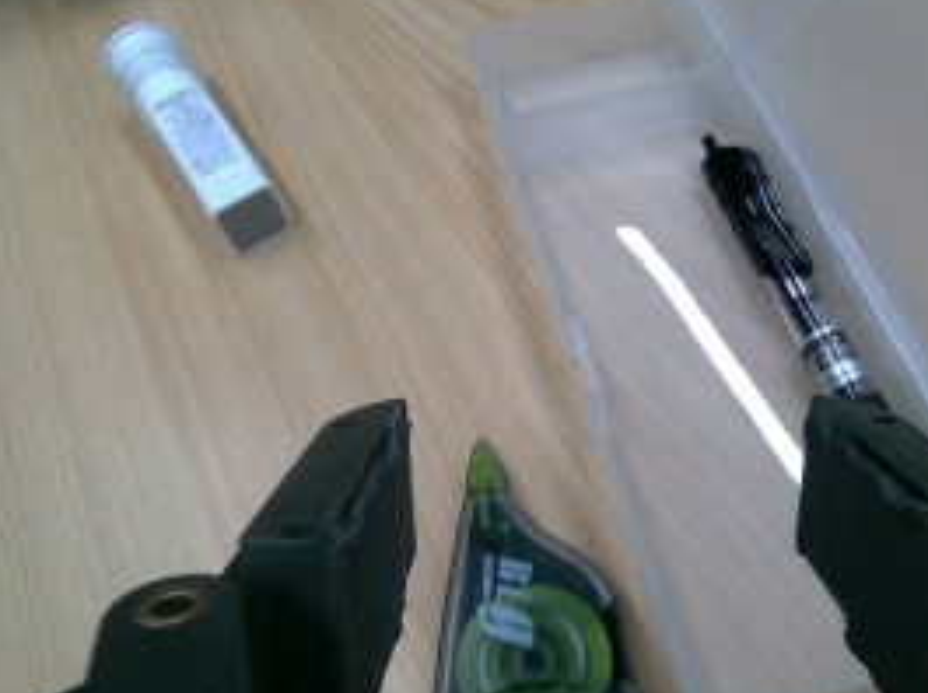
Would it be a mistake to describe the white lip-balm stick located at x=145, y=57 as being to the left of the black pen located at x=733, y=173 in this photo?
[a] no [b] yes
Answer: [a] no
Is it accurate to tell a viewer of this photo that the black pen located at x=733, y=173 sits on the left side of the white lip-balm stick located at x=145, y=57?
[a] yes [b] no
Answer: [b] no
